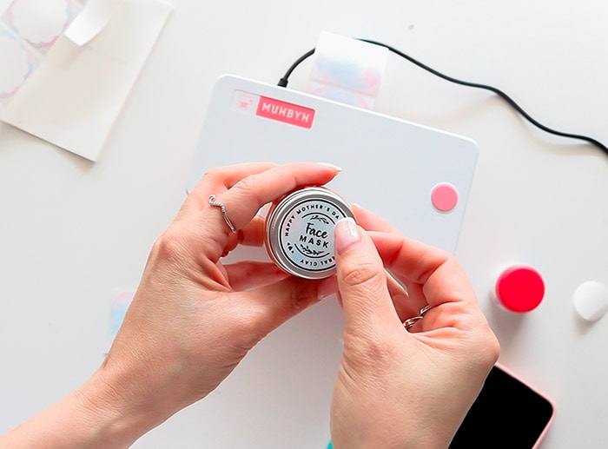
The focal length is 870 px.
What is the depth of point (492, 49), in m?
0.599
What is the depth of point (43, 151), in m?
0.601
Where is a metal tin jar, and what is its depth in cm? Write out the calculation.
Pixel: (305, 231)
Edges: (293, 274), (317, 187)
Size in the image = sqrt((317 - 293)^2 + (274 - 187)^2) = 90 px
True size: about 4.7 cm
Distance from the camera = focal length * true size / size in the image = 870 * 4.7 / 90 = 45.4 cm
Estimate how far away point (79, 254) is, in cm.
59.9
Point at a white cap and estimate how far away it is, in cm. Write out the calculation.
Pixel: (591, 300)
Edges: (589, 320), (592, 280)
Size in the image = sqrt((592 - 589)^2 + (320 - 280)^2) = 40 px
True size: about 2.8 cm
Distance from the camera = focal length * true size / size in the image = 870 * 2.8 / 40 = 60.9 cm
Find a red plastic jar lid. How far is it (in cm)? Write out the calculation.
Pixel: (519, 288)
Edges: (496, 289), (544, 288)
Size in the image = sqrt((544 - 496)^2 + (289 - 288)^2) = 48 px
True size: about 3.2 cm
Distance from the camera = focal length * true size / size in the image = 870 * 3.2 / 48 = 58.0 cm
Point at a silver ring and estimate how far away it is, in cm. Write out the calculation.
Pixel: (222, 212)
Edges: (211, 195), (235, 231)
Size in the image = sqrt((235 - 211)^2 + (231 - 195)^2) = 43 px
True size: about 2.3 cm
Distance from the camera = focal length * true size / size in the image = 870 * 2.3 / 43 = 46.5 cm
